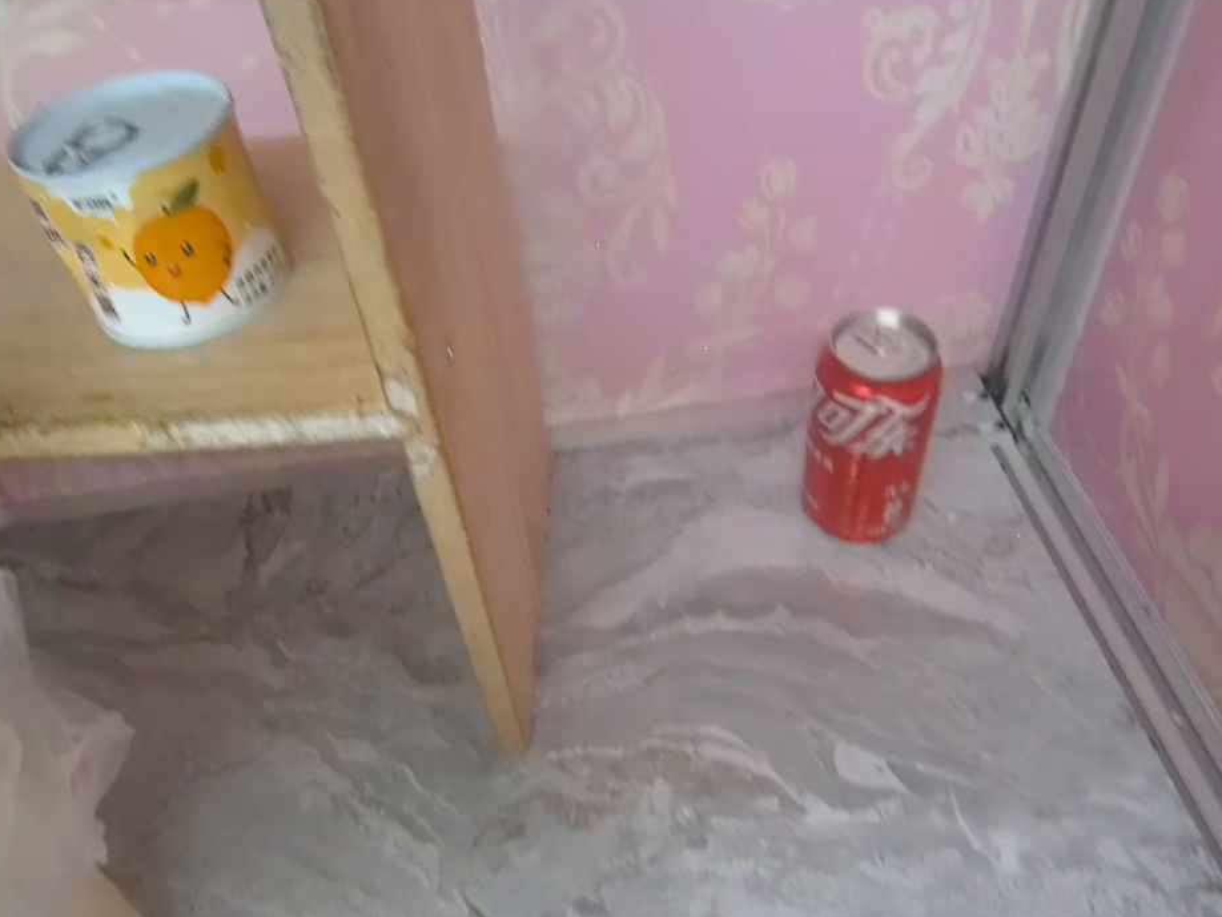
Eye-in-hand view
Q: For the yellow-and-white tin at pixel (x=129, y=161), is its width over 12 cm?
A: no
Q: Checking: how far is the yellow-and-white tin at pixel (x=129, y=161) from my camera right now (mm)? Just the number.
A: 289
